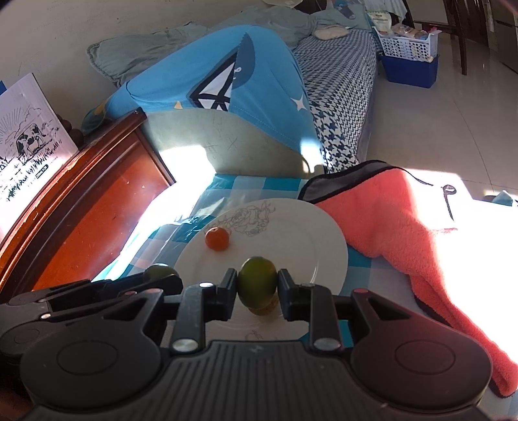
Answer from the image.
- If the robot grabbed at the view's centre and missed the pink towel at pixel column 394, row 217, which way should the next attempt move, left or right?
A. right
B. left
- A.
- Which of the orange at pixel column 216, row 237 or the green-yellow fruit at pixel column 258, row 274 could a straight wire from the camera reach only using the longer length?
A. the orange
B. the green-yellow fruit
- A.
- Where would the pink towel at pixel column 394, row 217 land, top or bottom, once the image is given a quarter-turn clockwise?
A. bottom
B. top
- A.
